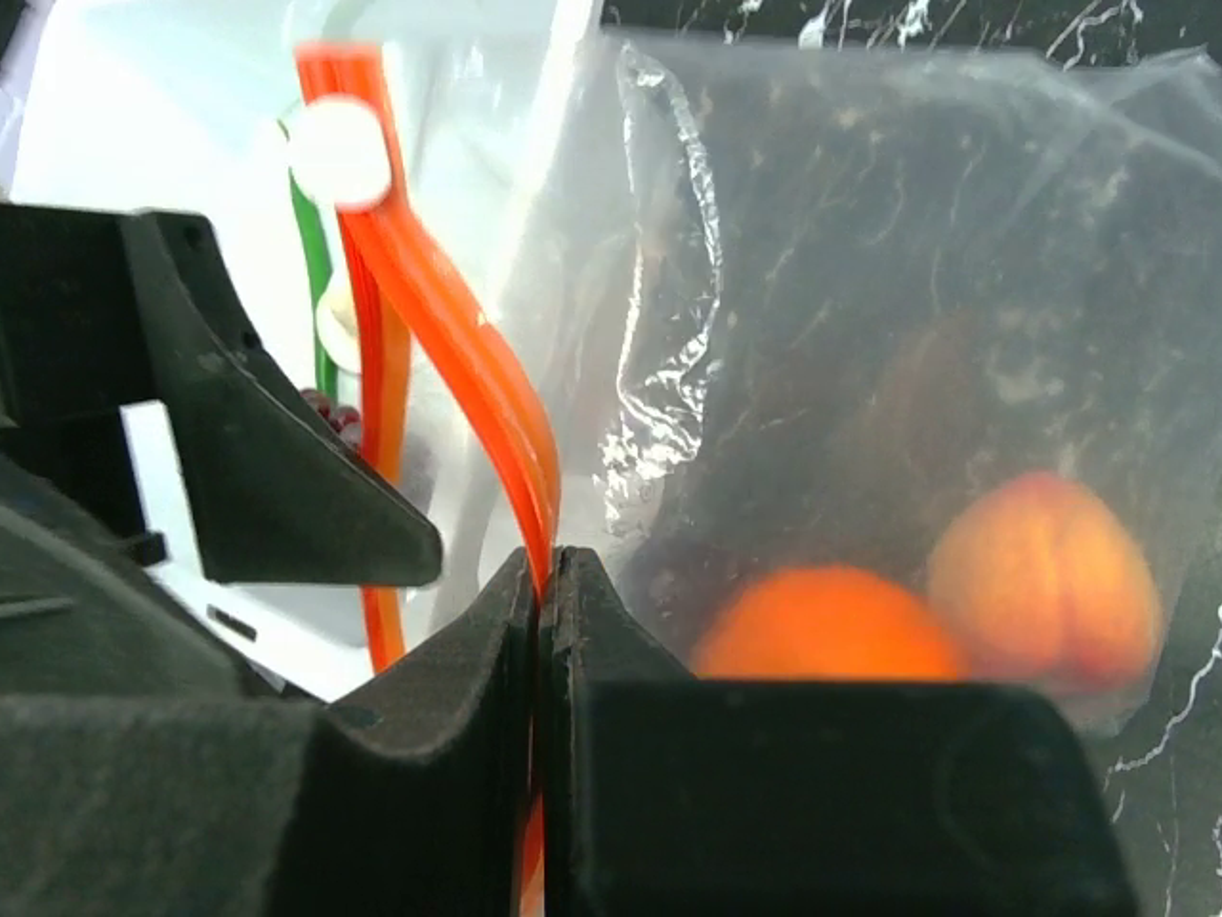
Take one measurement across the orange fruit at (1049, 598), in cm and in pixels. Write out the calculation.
True size ≈ 8.4 cm
Edges: (985, 498), (1107, 689)
Size in the image = √((1107 − 985)² + (689 − 498)²) = 227 px
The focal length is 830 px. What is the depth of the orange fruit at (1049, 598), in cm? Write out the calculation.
Distance from the camera = focal length × true size / size in the image = 830 × 8.4 / 227 = 30.7 cm
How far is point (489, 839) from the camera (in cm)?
7.8
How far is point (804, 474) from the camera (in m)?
0.380
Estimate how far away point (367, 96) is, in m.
0.122
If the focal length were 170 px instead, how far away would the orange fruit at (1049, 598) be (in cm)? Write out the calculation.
Distance from the camera = focal length × true size / size in the image = 170 × 8.4 / 227 = 6.3 cm
